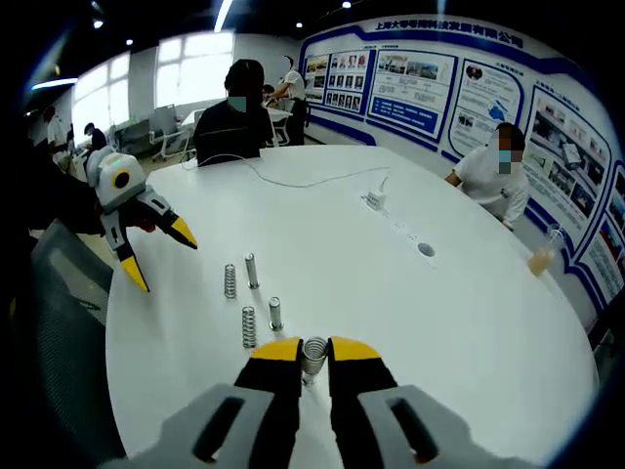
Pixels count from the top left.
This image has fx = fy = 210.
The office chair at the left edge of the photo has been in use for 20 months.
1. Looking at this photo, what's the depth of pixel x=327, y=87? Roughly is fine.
The camera is 2.94 meters from pixel x=327, y=87.
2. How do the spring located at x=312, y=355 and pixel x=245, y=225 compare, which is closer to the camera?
The spring located at x=312, y=355 is closer to the camera.
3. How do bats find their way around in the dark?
Many bats use echolocation, making high-pitched calls and listening for the echoes.
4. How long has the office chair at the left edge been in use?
20 months
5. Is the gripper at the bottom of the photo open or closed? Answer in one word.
Closed
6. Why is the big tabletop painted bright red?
It's white, not red.
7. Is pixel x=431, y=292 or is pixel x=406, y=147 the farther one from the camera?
Pixel x=406, y=147 is deeper.
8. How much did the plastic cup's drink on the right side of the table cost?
I can't tell the drink's price from a photo.
